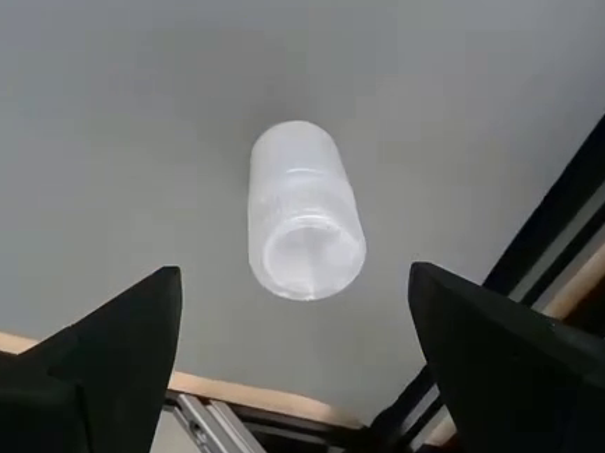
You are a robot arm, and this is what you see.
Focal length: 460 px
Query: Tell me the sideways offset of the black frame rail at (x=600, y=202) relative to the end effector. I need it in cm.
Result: 11.5 centimeters to the right
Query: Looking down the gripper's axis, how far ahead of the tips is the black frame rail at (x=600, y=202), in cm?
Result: 6.3 centimeters
